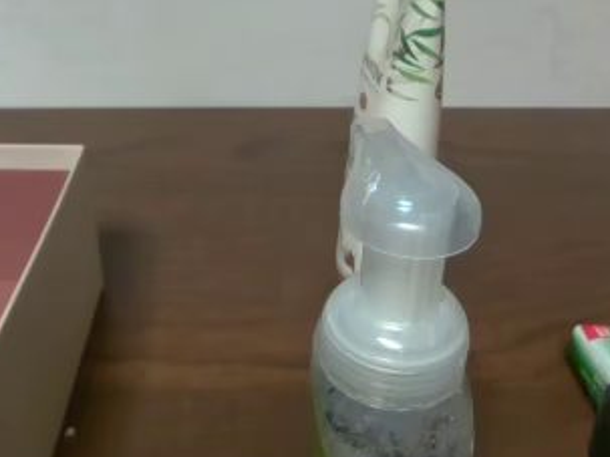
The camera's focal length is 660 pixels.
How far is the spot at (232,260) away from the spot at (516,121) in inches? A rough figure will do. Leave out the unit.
13
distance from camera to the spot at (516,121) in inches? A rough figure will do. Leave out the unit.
24
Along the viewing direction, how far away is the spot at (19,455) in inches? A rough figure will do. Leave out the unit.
9
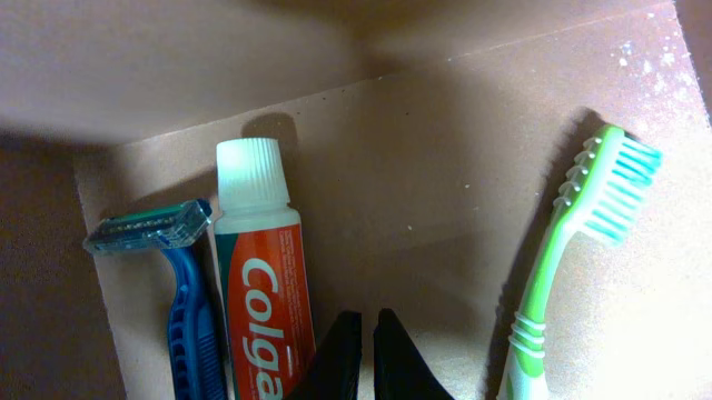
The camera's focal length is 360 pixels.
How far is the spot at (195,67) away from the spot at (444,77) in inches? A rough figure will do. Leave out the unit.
3
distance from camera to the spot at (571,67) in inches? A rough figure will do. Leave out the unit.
4
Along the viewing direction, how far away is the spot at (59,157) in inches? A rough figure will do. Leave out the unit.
4
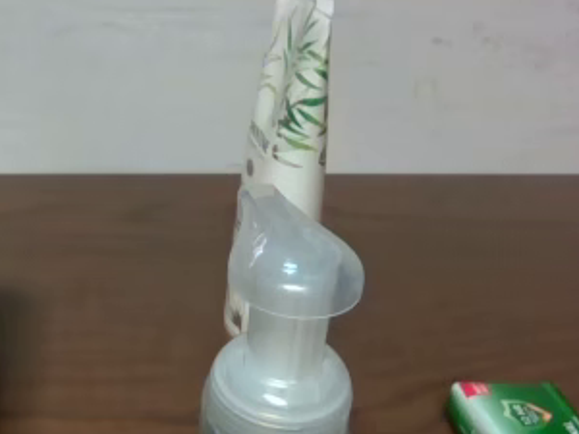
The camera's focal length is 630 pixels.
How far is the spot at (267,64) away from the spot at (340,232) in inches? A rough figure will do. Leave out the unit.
10
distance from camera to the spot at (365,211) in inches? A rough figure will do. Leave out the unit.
23
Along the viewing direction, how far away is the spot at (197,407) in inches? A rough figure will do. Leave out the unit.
13
